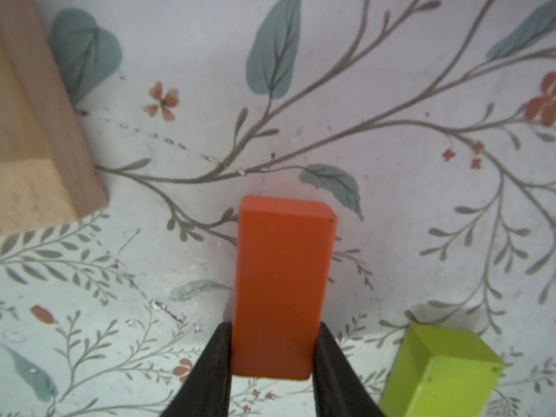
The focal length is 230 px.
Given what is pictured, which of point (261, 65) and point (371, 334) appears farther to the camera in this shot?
point (371, 334)

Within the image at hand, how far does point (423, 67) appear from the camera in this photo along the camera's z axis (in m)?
0.073

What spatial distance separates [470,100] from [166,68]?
9.7 cm

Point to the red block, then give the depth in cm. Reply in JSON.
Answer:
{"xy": [284, 281], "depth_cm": 7.4}

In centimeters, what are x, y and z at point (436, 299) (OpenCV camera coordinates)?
(6.5, 3.5, 9.8)

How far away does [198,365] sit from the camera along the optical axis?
0.229 ft

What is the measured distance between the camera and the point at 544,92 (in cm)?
7.7

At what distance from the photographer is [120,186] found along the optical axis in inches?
3.10

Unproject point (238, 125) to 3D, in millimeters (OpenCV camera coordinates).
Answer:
(-13, -25, 75)

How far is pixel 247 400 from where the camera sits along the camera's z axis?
11.0 centimetres

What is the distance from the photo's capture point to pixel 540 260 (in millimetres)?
95

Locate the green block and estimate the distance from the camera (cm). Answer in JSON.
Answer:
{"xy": [442, 368], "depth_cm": 8.9}

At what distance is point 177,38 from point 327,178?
0.202ft

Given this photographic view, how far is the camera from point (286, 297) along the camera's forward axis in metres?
0.076

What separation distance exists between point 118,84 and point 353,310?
113 millimetres

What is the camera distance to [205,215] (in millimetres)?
83

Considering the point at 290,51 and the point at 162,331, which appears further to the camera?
the point at 162,331

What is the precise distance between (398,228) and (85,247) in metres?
0.116

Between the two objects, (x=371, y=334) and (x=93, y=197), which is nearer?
(x=93, y=197)
